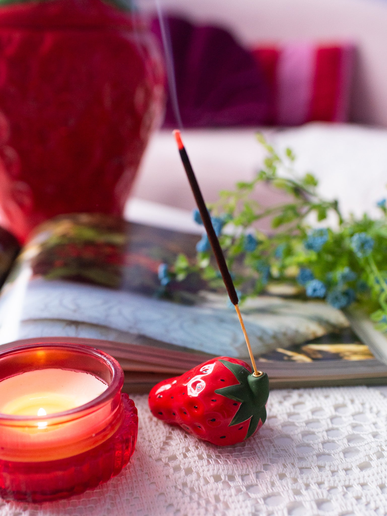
### Measure longest side of the blue flower @ (341, 297). Report lengths in cm. Answer in a sentence.
The maximum extent of the blue flower @ (341, 297) is roughly 2.5 cm.

### Tell me the actual length of the incense stick @ (214, 243). Report lengths in cm. Answer in a sentence.
The physical length of the incense stick @ (214, 243) comes to roughly 14.6 cm.

### To grasp the green strawberry calyx, what opening width is needed? Report lengths in cm. Answer in a sentence.
The green strawberry calyx has a width of 4.1 cm.

### Depth estimate for the blue flower @ (341, 297), please. Report lengths in cm. Answer in a sentence.
The blue flower @ (341, 297) lies at roughly 65.2 cm from the camera.

